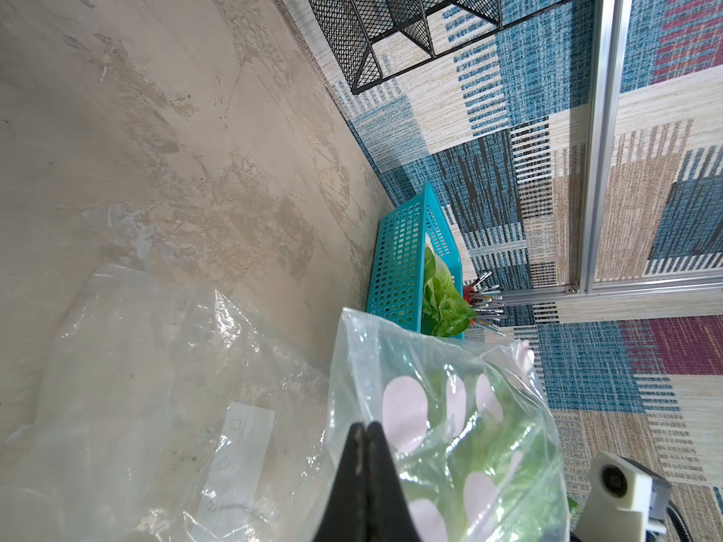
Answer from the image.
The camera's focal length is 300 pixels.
<question>Does the camera see the spot at (57, 274) at a greater distance than the spot at (659, 500)? (yes/no)</question>
<answer>No.</answer>
<question>I'd like to know the distance between the spot at (663, 93) and the spot at (659, 500). Measure in m. A rough figure will do. Digits only.</question>
<answer>0.49</answer>
<question>Tell me: the spot at (39, 493) or the spot at (418, 177), which is nearer the camera?</question>
<answer>spot at (39, 493)</answer>
<question>Please compare the spot at (149, 46) and the spot at (663, 93) and say which is nearer to the camera.</question>
<answer>spot at (149, 46)</answer>
<question>What's the range from the camera to the spot at (217, 53), in m? A rough figure will do. Digits only.</question>
<answer>0.29</answer>
